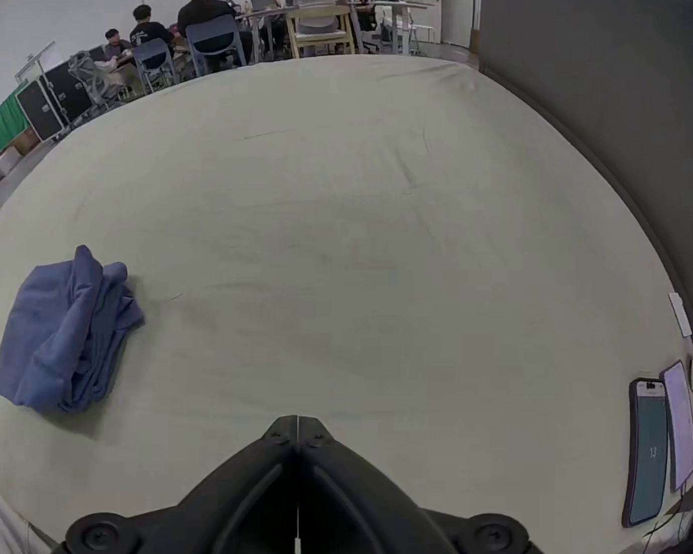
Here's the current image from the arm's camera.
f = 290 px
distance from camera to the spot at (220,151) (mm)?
About 459 mm.
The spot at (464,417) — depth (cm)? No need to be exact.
About 20 cm.
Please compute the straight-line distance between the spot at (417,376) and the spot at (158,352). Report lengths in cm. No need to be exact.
Approximately 24 cm.
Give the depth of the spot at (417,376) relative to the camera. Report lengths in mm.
About 222 mm.
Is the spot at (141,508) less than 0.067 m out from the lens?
No.
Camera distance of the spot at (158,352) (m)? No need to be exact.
The spot at (158,352) sits about 0.23 m away.
